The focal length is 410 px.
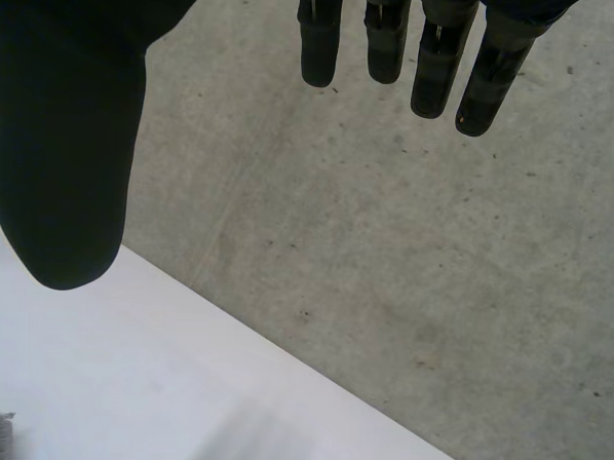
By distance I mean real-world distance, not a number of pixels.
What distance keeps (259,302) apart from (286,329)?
0.07 m

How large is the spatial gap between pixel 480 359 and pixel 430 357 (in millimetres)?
74

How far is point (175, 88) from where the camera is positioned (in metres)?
0.71

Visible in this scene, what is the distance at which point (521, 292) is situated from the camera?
60.9cm

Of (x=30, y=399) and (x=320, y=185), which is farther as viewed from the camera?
(x=320, y=185)

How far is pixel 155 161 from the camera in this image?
737 mm

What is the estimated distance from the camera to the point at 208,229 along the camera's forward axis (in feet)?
2.37

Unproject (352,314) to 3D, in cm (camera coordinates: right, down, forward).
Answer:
(7.6, 14.0, 67.4)

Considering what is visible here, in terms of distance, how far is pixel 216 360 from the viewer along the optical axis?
0.58 metres

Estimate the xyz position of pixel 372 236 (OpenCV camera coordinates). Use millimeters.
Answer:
(105, 11, 655)

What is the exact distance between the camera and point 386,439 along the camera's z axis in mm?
609

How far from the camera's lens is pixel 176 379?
49.8cm

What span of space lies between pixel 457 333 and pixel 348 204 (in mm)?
265

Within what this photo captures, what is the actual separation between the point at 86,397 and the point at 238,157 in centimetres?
42.7

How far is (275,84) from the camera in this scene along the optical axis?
671 mm

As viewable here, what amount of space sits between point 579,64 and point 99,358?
0.74 metres

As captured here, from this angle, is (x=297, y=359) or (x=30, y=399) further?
(x=297, y=359)

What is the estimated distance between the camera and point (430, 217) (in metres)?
0.63

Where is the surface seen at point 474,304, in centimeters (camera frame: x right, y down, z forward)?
(26.0, 11.5, 62.7)

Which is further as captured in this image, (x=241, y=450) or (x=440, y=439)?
(x=440, y=439)

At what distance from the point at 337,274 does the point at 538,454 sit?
16.28 inches
